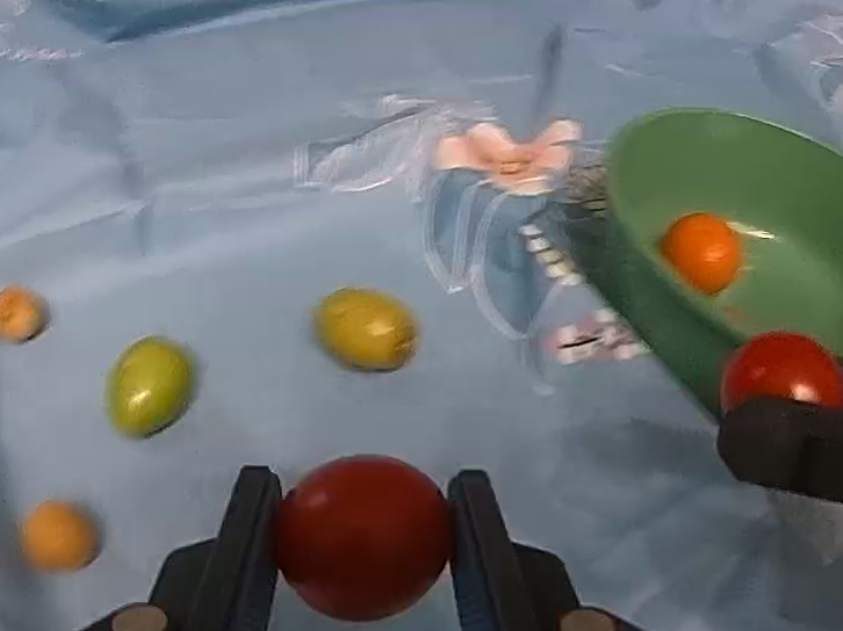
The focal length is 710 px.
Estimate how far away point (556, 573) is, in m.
0.091
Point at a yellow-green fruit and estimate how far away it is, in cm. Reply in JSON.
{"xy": [367, 331], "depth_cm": 29.9}
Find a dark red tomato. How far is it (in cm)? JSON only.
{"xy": [367, 529], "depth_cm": 10.3}
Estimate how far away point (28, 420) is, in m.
0.281
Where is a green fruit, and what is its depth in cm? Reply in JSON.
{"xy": [153, 377], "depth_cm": 27.3}
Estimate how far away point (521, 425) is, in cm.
29.7
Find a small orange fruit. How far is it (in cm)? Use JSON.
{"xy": [703, 247], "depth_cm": 34.0}
